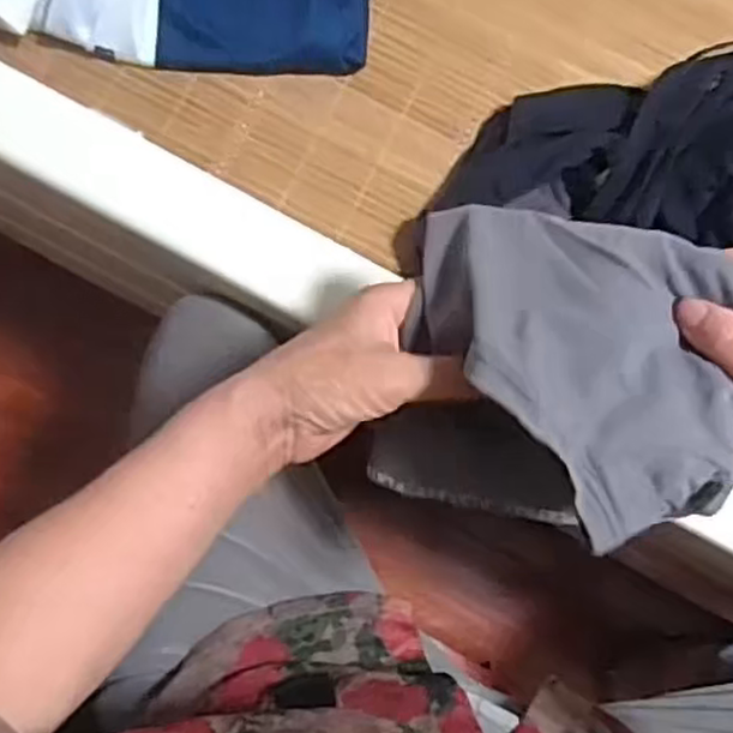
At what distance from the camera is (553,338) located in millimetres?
375

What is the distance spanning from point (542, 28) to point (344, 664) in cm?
49.7

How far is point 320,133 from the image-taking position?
2.191ft

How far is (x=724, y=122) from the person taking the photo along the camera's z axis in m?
0.587

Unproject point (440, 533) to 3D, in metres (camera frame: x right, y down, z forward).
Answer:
(0.088, 0.197, 1.010)

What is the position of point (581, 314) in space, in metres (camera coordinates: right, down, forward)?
(0.094, -0.022, 0.382)

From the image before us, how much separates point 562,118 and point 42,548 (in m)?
0.455

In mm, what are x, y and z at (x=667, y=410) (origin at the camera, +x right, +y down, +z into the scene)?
(126, 19, 363)

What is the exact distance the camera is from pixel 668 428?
0.358m

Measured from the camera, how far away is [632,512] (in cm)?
34.2

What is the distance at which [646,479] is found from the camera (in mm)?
349

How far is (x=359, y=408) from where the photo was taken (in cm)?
40.8

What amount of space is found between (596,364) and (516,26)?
0.412m

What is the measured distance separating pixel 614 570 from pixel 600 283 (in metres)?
0.668

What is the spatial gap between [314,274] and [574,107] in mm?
228

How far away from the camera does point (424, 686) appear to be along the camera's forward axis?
461 mm

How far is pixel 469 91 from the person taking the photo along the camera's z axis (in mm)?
678

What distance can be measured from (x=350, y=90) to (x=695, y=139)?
25.1 centimetres
